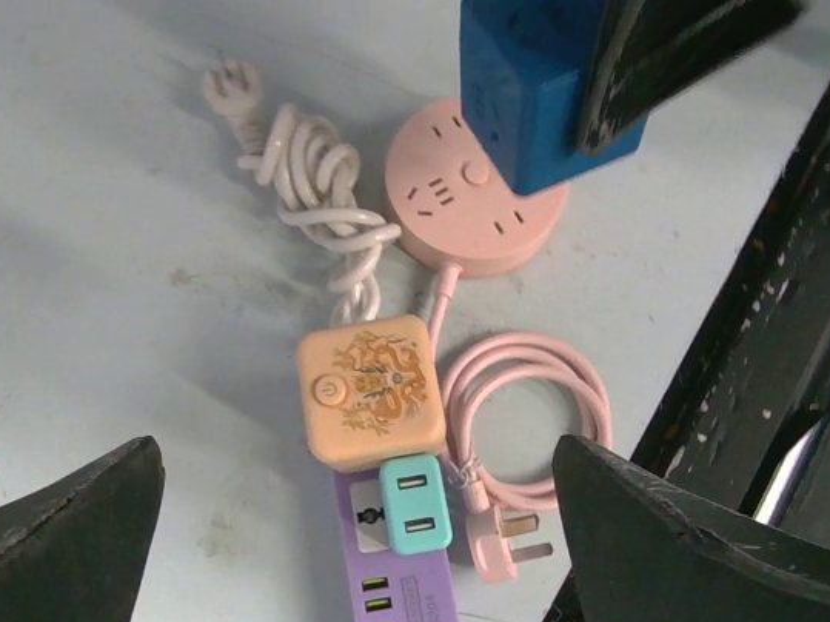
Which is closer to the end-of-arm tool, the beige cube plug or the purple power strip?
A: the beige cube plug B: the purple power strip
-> A
